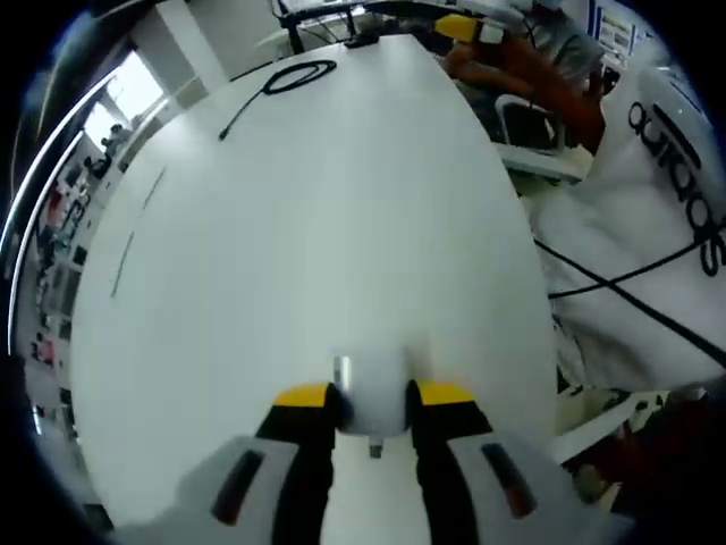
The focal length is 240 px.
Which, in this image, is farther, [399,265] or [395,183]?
[395,183]

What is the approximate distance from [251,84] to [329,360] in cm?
67.4

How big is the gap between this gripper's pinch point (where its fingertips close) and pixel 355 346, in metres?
0.022

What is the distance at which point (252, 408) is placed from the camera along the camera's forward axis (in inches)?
5.49

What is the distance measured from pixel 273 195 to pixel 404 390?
7.96 inches

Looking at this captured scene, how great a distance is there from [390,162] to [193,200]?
263 mm

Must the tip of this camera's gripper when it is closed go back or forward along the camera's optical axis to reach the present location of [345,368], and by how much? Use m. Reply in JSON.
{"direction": "back", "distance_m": 0.020}

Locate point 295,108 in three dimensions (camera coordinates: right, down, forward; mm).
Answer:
(-108, -244, 286)

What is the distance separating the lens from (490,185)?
17.1 cm

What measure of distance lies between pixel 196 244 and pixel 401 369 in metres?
0.244

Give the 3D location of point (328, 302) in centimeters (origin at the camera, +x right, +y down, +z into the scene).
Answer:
(-2.7, 2.1, 16.0)

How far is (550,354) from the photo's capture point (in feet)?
0.377

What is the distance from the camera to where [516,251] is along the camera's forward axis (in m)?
0.146

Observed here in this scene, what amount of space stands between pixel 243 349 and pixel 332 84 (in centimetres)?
39.3

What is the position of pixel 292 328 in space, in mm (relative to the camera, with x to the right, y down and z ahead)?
(-53, 40, 158)

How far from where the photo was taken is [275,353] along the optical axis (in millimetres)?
153

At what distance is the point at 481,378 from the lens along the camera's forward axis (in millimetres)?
122

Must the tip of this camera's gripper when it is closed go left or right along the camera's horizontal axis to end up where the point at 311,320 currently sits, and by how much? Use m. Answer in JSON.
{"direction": "left", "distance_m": 0.036}

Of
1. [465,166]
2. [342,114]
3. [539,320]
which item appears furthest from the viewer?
[342,114]

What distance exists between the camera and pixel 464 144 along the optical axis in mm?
194

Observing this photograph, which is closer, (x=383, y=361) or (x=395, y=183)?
(x=383, y=361)

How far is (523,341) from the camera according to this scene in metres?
0.124

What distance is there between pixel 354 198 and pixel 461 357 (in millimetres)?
144

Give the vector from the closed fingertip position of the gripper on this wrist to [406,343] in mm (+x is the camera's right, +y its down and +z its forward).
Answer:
(26, -7, 16)

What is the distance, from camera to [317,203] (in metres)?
0.196

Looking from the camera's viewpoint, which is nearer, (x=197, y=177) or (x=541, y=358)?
(x=541, y=358)

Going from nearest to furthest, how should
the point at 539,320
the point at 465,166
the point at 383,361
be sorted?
the point at 383,361 → the point at 539,320 → the point at 465,166
